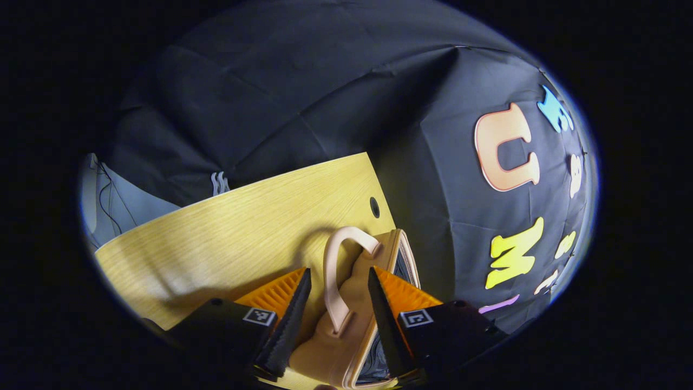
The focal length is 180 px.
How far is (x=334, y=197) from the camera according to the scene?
0.723 feet

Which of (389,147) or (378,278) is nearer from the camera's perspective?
(378,278)

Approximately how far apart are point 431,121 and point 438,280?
583mm

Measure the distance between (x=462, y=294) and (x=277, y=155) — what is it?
36.44 inches

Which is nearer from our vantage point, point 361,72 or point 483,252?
point 361,72

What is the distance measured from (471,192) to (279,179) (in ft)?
1.434

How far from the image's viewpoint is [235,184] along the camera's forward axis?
1.886 feet

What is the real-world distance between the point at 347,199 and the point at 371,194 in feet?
0.409

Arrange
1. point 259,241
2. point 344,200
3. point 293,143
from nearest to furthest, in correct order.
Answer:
point 259,241 → point 344,200 → point 293,143

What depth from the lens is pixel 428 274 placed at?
491 millimetres

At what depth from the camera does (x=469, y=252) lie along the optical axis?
0.413 m

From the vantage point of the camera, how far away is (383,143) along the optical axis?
412 mm

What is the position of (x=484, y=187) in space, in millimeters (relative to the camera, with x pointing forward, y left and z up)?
(339, -358, 28)

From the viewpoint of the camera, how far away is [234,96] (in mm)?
268

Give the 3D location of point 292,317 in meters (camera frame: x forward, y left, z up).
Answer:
(0.066, 0.028, -0.073)

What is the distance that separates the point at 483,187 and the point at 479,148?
115 mm

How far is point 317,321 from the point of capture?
0.120 metres

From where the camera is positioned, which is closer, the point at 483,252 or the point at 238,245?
the point at 238,245

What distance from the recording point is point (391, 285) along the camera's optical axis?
102mm

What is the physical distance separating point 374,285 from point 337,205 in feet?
0.437

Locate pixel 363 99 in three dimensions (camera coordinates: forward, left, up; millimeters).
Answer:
(354, -41, 269)

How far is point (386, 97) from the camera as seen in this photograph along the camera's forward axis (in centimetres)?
34.0

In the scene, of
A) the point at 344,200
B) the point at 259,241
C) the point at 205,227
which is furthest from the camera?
the point at 344,200
